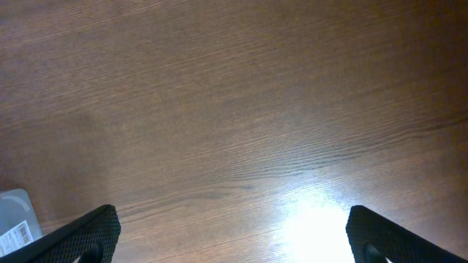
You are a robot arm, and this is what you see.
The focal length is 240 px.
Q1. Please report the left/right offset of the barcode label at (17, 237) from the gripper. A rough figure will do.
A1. It comes to 0.27 metres to the left.

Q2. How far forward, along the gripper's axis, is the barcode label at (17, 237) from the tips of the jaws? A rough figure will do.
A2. 0.14 metres more.

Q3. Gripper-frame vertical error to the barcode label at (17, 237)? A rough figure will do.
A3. Shift 0.18 metres down.

